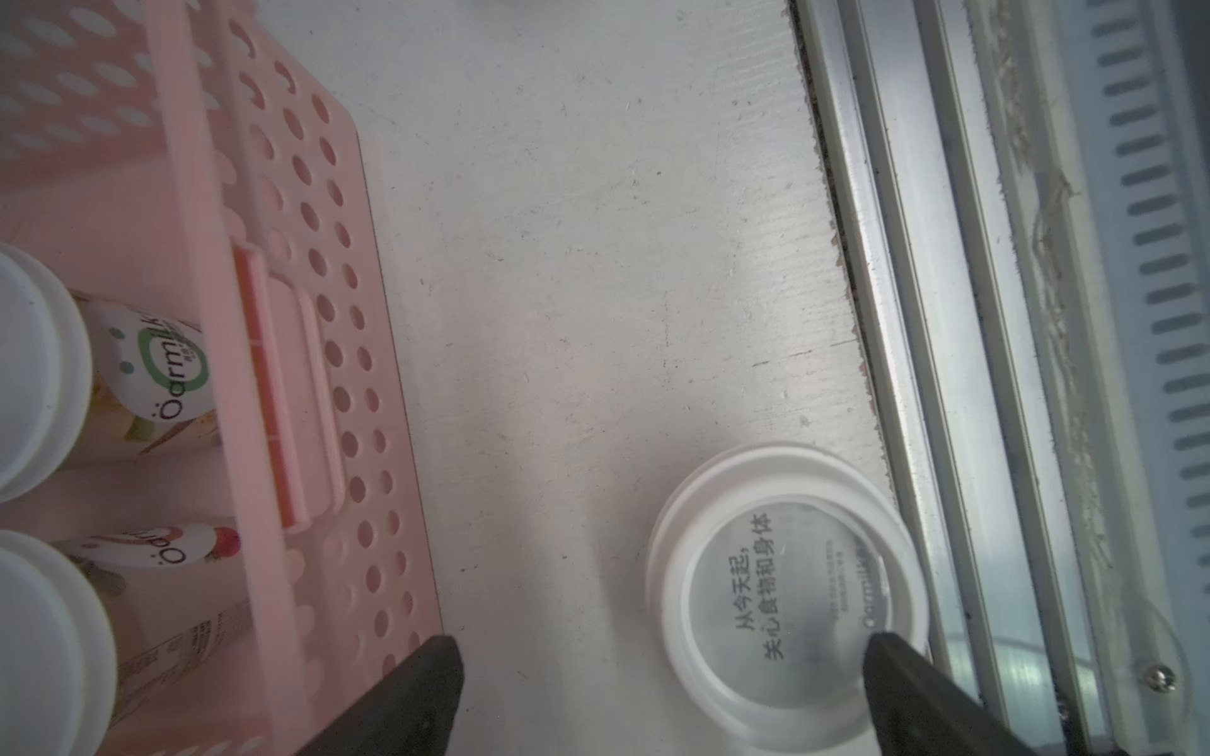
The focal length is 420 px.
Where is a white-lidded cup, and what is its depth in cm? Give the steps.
Pixel: (783, 568)
Edge pixels: (665, 647), (912, 545)
Apparent size = sqrt((912 - 665)^2 + (647 - 545)^2) = 267 px
True size ≈ 6.3 cm
Distance from the camera = focal length * true size / apparent size = 420 * 6.3 / 267 = 9.9 cm
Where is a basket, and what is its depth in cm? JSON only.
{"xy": [183, 179], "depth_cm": 10.0}
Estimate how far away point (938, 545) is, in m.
0.174
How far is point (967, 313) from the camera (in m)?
0.171
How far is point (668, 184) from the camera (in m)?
0.176
